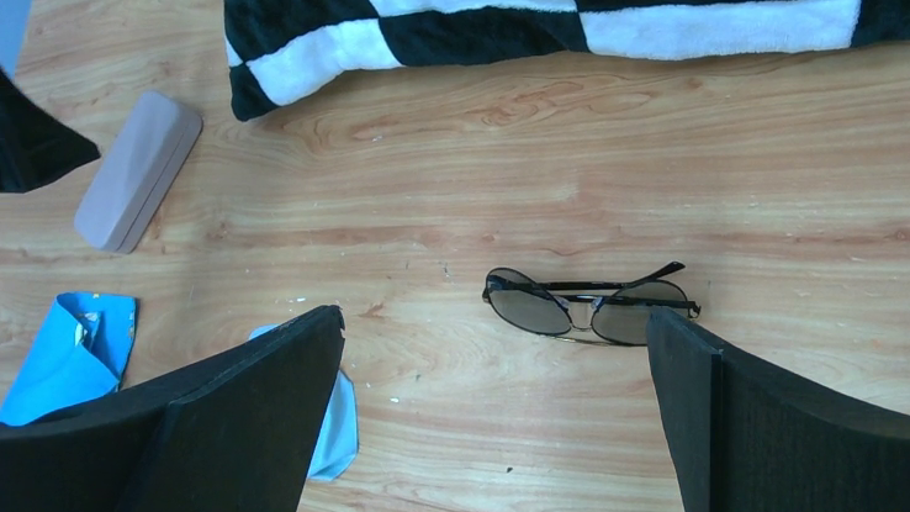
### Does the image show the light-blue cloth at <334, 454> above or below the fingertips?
below

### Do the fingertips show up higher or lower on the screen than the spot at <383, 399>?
higher

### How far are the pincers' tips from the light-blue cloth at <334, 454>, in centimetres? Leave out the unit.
31.2

